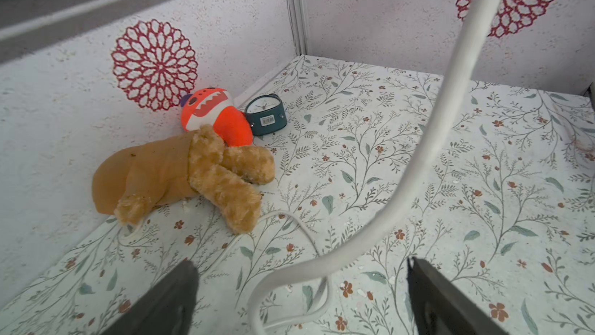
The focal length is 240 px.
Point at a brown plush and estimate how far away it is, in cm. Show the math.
Pixel: (156, 173)
Edges: (98, 169), (268, 182)
Apparent size = sqrt((268 - 98)**2 + (182 - 169)**2) = 170 px
Real size ~ 28.2 cm
Distance from the camera = focal length * real size / apparent size = 240 * 28.2 / 170 = 39.8 cm
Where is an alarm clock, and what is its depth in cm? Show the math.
Pixel: (265, 112)
Edges: (246, 119), (284, 109)
Apparent size = sqrt((284 - 246)**2 + (119 - 109)**2) = 39 px
Real size ~ 8.4 cm
Distance from the camera = focal length * real size / apparent size = 240 * 8.4 / 39 = 51.7 cm
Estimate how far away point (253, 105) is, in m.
0.563
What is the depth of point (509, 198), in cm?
36.6
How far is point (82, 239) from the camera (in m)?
0.442
